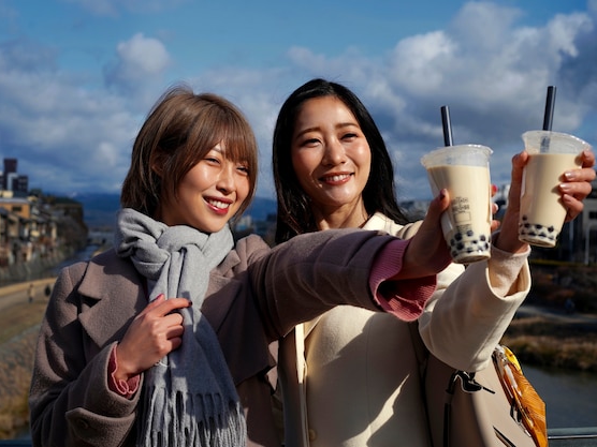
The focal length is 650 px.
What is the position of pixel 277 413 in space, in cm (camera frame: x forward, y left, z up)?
(205, 7, -60)

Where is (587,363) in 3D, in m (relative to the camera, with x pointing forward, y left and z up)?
(28.36, -12.54, -6.10)

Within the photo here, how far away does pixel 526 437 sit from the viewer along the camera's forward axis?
1.59 metres

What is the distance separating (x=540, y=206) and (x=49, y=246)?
6530cm

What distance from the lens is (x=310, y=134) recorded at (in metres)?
2.15

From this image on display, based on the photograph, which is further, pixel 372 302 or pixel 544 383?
pixel 544 383

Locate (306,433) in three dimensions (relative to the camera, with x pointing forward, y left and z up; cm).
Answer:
(177, -2, -57)

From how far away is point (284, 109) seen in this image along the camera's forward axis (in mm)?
2273

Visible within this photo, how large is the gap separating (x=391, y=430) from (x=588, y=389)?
1065 inches

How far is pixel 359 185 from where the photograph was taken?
214cm

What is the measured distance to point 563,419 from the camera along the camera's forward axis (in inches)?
859

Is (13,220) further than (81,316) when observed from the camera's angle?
Yes

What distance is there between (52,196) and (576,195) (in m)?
81.9

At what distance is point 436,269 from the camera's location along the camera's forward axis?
1262 millimetres

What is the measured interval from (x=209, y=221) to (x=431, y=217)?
0.69m

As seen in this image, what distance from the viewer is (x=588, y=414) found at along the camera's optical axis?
22.2 m

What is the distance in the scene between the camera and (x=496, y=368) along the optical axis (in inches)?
66.8

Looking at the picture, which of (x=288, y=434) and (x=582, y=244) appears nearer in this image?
(x=288, y=434)

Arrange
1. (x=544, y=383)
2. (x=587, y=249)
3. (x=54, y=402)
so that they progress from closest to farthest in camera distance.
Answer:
(x=54, y=402)
(x=544, y=383)
(x=587, y=249)

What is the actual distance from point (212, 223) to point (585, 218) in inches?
1730

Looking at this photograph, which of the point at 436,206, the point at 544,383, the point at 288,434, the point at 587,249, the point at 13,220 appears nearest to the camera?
the point at 436,206

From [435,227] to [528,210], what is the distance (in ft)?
0.59

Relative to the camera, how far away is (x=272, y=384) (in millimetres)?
1670
